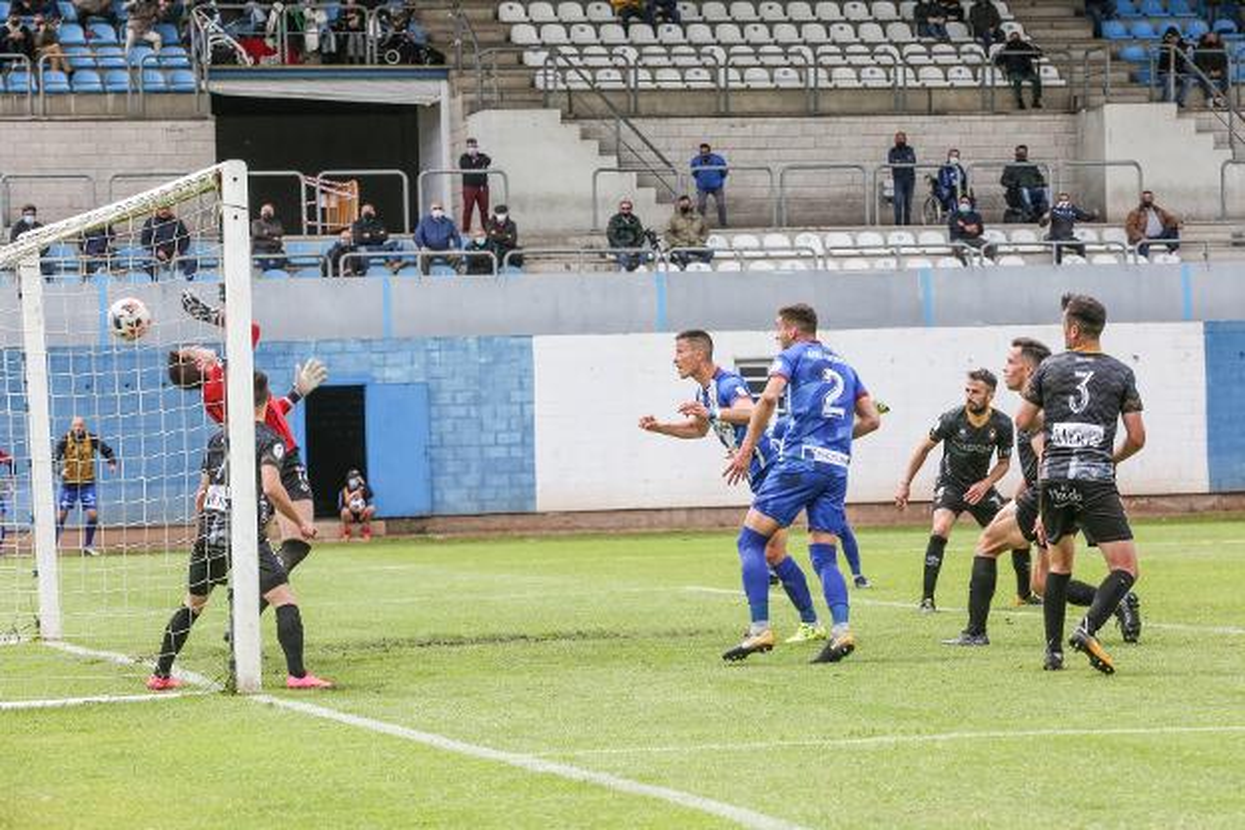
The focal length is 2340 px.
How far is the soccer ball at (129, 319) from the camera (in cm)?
1570.3
